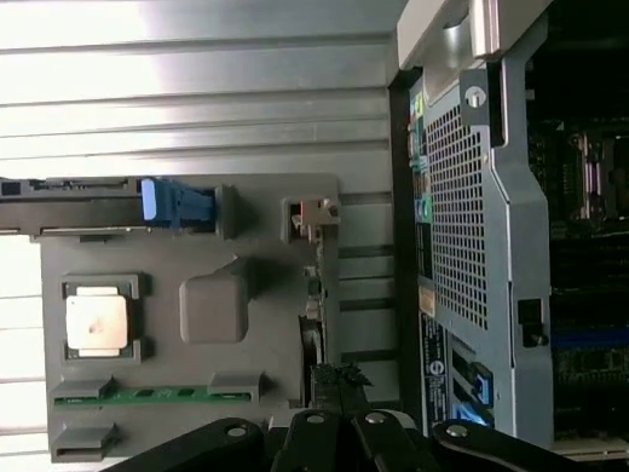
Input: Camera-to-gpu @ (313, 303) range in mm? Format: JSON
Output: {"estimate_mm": 284}
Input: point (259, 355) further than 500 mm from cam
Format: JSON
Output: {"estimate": false}
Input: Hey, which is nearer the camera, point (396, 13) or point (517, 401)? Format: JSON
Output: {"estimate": "point (517, 401)"}
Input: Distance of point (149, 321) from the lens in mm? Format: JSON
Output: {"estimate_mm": 351}
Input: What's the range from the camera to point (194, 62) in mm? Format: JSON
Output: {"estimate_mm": 351}
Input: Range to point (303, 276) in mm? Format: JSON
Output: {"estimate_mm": 355}
